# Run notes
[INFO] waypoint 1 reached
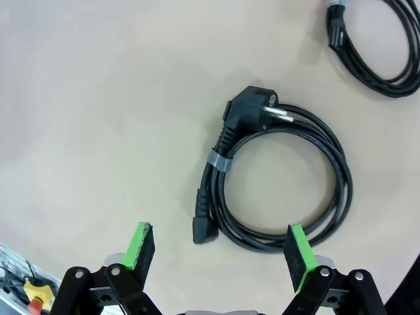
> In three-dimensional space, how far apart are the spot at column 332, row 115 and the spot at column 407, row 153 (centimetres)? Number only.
12.3
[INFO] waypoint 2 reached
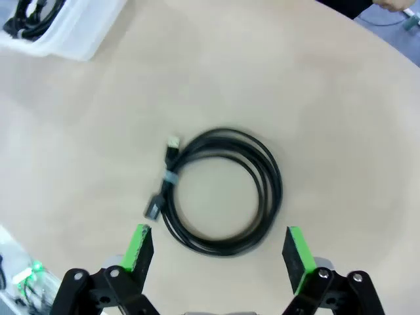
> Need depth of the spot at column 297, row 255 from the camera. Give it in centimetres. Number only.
10.6
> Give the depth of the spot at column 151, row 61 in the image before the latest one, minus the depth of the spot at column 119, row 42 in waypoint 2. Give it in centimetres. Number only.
-8.6
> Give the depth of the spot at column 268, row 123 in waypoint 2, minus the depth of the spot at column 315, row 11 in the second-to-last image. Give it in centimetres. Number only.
8.7
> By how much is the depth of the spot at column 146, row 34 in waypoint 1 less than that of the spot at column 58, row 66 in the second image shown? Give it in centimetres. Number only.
10.9
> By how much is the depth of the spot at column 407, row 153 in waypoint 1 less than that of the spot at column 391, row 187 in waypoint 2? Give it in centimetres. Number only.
4.0
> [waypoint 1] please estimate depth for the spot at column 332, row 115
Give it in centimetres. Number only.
21.7
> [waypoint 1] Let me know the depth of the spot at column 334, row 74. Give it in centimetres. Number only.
20.7
